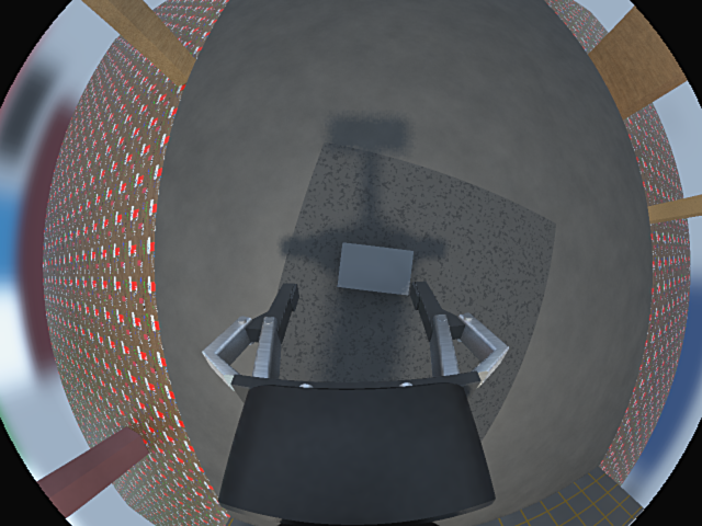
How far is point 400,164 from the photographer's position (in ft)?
0.706

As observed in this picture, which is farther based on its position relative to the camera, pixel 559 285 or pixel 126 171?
pixel 126 171

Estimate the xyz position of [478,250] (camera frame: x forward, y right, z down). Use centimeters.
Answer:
(20.9, 12.4, -1.2)

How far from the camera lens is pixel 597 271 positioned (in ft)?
0.647

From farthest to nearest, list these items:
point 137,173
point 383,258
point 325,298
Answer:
1. point 137,173
2. point 325,298
3. point 383,258

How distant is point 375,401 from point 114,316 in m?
2.025

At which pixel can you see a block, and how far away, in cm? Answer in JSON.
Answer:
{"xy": [375, 269], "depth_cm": 19.7}

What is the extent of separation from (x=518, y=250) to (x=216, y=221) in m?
0.323

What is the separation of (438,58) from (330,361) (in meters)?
0.385

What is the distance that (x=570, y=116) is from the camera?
0.654 feet

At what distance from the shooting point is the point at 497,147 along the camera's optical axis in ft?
0.688

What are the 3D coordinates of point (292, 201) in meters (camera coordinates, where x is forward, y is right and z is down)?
(0.223, -0.057, -0.061)

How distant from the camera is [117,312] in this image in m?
1.081

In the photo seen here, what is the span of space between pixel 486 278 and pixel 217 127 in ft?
1.157

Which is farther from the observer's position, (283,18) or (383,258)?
(283,18)

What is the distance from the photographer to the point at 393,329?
214 mm

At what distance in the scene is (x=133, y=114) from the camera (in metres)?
1.110

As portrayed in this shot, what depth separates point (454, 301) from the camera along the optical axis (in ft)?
0.691
